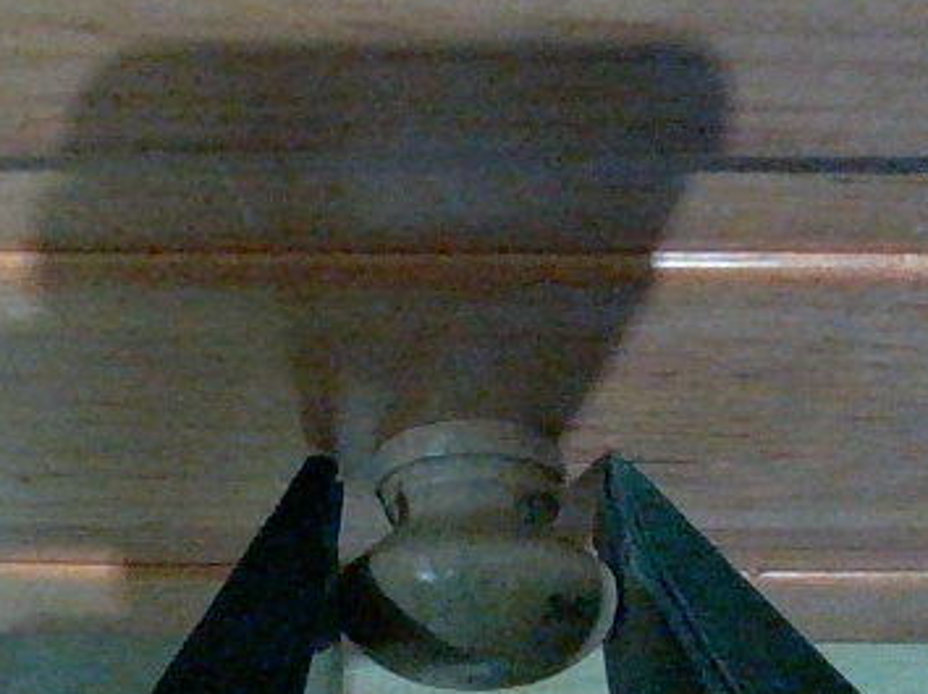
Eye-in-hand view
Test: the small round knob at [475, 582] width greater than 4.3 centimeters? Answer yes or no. no
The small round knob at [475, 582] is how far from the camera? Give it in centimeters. 8.3
